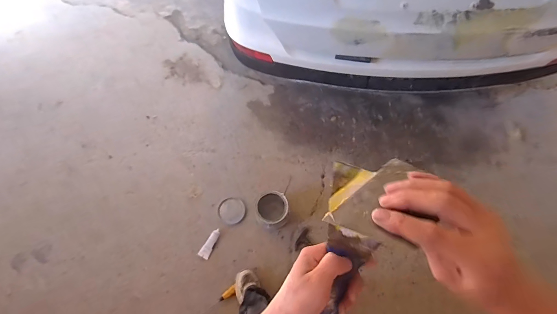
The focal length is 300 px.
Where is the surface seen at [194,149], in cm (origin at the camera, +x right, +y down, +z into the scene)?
(-48.9, -4.4, 173.0)

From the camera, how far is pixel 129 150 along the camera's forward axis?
175.8cm

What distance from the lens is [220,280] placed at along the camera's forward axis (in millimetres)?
1443

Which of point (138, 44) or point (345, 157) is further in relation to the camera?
point (138, 44)

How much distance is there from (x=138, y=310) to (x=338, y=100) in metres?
1.572

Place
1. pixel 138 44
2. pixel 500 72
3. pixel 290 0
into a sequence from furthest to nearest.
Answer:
pixel 138 44 → pixel 500 72 → pixel 290 0

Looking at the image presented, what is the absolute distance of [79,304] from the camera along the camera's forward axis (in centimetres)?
139.7

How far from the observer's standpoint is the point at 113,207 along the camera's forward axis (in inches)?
63.89

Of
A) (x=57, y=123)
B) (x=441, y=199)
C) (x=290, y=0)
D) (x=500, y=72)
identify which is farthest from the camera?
(x=57, y=123)

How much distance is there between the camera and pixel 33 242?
1557 millimetres

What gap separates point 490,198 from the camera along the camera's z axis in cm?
150.3

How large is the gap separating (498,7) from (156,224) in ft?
5.663

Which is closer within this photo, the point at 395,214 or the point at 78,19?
the point at 395,214

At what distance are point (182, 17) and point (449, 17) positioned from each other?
6.141ft

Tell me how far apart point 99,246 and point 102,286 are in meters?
0.214

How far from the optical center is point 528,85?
1.906m

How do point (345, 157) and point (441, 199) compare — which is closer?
point (441, 199)

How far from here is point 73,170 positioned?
1.731 metres

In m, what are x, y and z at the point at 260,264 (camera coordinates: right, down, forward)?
(-0.089, 0.528, 1.472)

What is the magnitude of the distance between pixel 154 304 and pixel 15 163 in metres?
1.224

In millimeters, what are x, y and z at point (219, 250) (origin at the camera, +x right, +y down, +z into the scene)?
(-296, 466, 1482)

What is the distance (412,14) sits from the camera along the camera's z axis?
3.512ft

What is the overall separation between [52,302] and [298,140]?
4.876 feet
